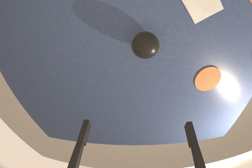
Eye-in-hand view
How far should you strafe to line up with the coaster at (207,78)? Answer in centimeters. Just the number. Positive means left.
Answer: -22.3
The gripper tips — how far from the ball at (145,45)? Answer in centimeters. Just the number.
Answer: 18.1
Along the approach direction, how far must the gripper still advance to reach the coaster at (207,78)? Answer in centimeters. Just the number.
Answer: 24.1
